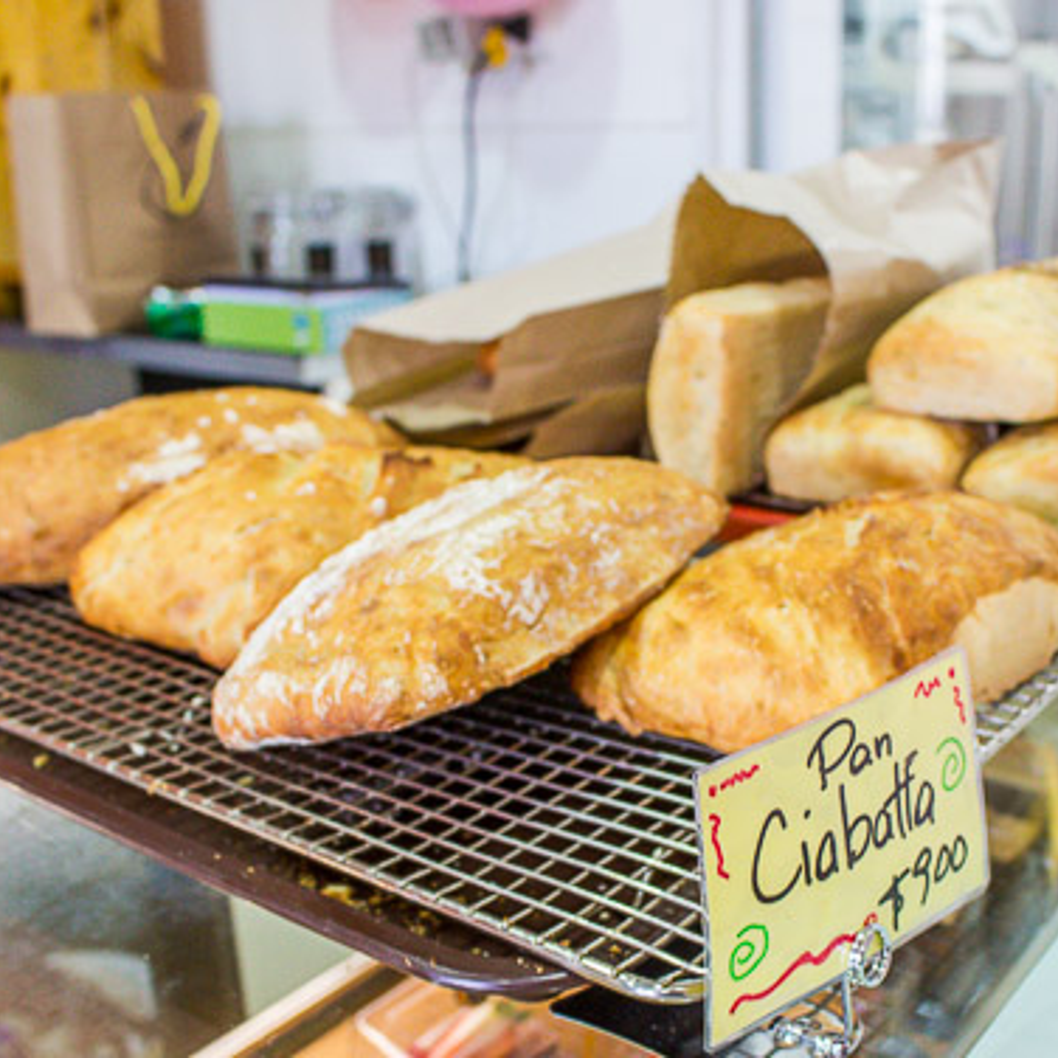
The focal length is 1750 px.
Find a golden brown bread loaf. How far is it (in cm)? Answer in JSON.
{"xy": [842, 617], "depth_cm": 71.7}
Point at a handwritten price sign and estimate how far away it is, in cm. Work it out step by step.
Location: (837, 839)
Edge pixels: (707, 1045), (969, 679)
Apparent span = sqrt((969 - 707)^2 + (1045 - 679)^2) = 450 px
True span: about 14.9 cm
Distance from the camera = focal length * true span / apparent span = 1750 * 14.9 / 450 = 57.9 cm
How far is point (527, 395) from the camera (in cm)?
101.0
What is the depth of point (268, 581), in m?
0.78
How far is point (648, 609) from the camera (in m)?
0.75
